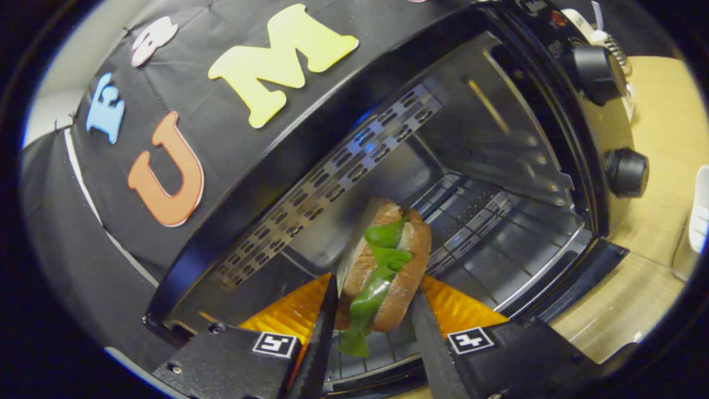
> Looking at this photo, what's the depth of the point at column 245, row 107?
about 50.1 cm
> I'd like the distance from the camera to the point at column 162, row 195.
about 51.4 cm
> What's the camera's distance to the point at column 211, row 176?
about 53.3 cm
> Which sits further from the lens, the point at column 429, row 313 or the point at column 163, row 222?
the point at column 163, row 222
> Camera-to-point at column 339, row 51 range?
about 46.6 cm
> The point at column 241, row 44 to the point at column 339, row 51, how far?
about 28.8 cm
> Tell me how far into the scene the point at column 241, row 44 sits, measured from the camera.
about 45.0 cm
